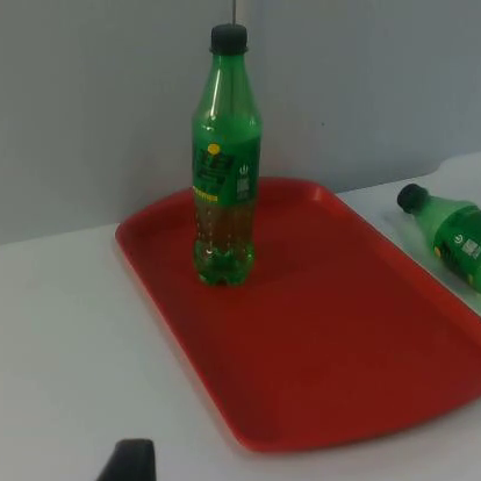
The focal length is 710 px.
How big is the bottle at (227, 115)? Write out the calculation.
Real size ≈ 23.5 cm
Edge pixels: (227, 24), (227, 284)
Size in pixels = 284 - 24 = 260 px
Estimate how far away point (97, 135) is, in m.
0.702
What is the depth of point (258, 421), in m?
0.547
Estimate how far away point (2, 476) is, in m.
0.511
